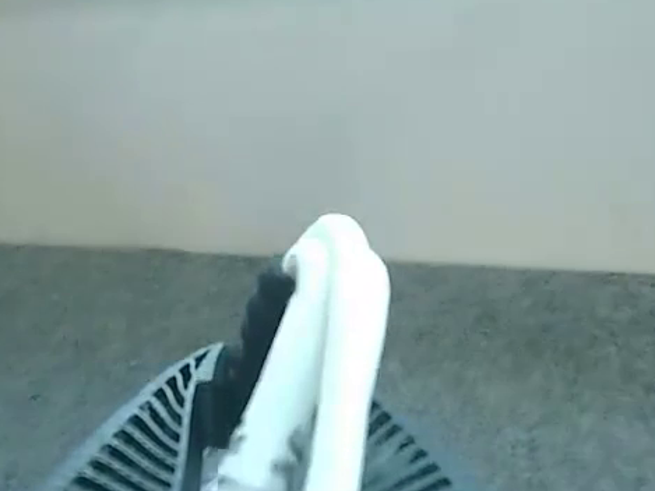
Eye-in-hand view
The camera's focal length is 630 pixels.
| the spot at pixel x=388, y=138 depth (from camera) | 40.8 cm |
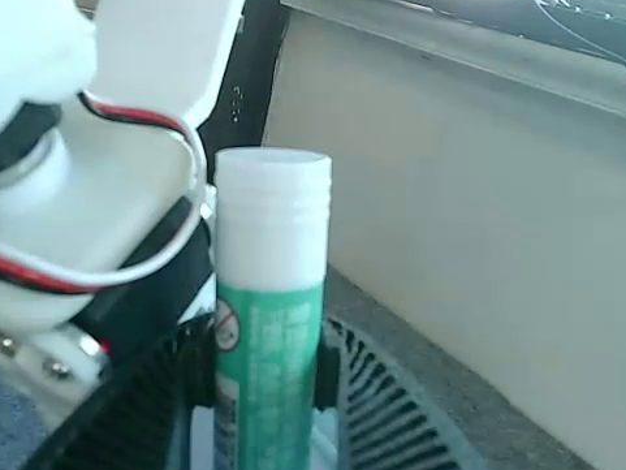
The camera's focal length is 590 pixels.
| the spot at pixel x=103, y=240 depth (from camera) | 10.0 cm |
